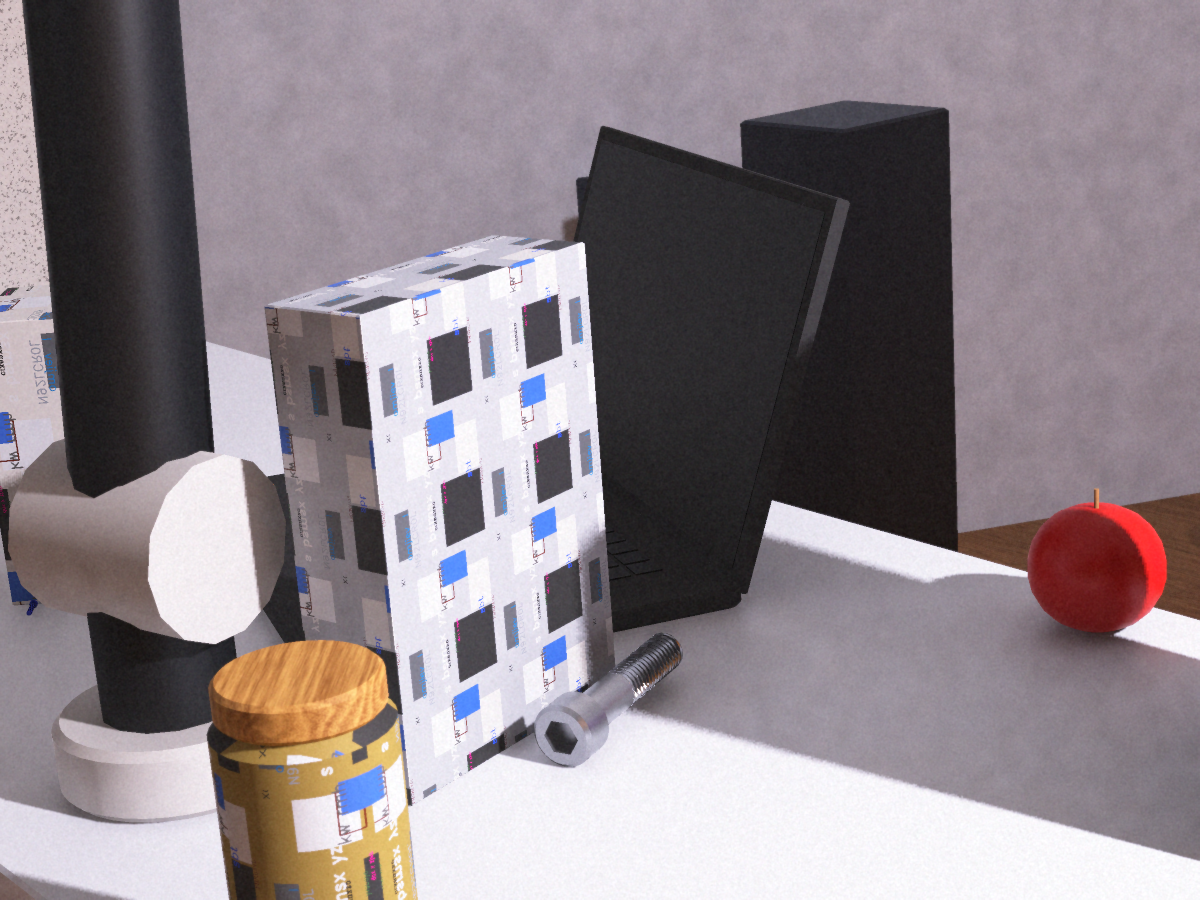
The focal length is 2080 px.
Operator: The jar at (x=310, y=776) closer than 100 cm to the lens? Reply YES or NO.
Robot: YES
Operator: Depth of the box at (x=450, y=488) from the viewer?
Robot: Along the camera's viewing axis, the box at (x=450, y=488) is 93.1 cm out.
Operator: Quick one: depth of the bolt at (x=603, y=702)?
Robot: In this image, the depth of the bolt at (x=603, y=702) is roughly 97.8 cm.
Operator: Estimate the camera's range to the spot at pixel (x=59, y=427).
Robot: The camera is separated from the spot at pixel (x=59, y=427) by 119.4 cm.
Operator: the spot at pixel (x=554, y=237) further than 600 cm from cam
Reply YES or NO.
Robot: NO
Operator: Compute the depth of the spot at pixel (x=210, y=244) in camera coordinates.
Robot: In this image, the depth of the spot at pixel (x=210, y=244) is roughly 326.6 cm.
